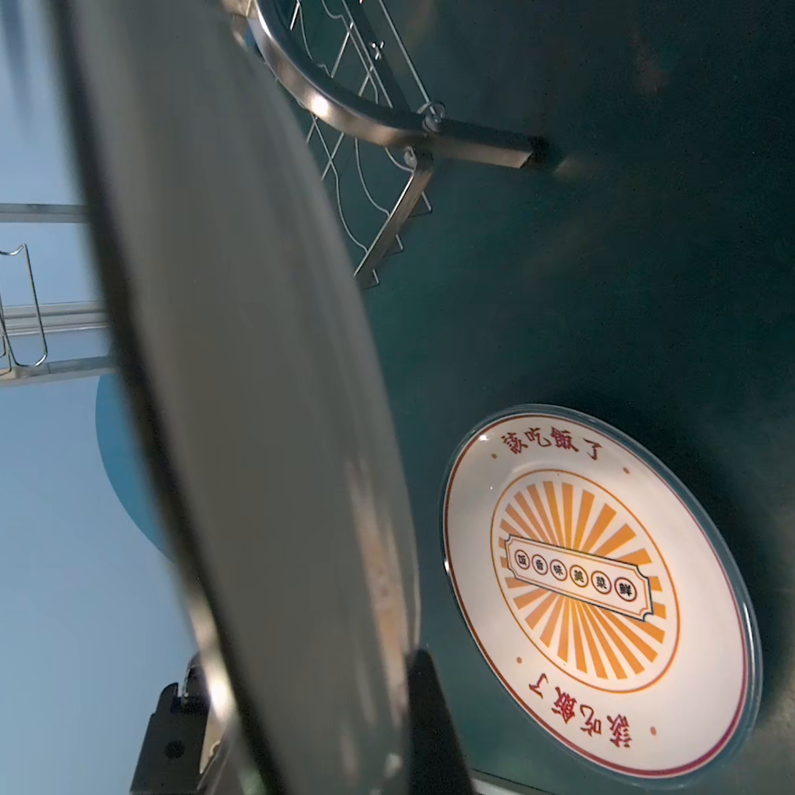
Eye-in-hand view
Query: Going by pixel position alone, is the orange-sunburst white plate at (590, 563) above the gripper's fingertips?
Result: Yes
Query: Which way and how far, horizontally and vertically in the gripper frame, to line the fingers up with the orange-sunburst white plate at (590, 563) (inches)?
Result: Right 5.2 in and down 4.4 in
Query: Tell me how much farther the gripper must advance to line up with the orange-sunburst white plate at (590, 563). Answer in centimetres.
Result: Approximately 15.8 cm
